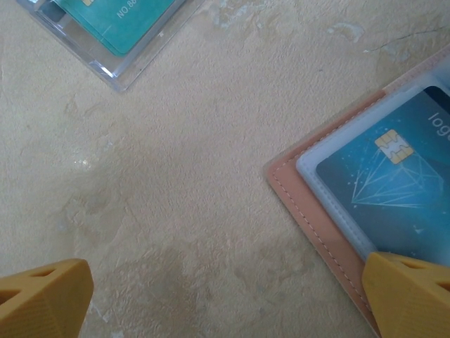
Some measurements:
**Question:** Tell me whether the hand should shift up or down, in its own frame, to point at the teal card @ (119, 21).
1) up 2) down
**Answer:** 1

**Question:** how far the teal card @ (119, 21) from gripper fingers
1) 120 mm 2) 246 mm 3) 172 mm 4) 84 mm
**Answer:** 1

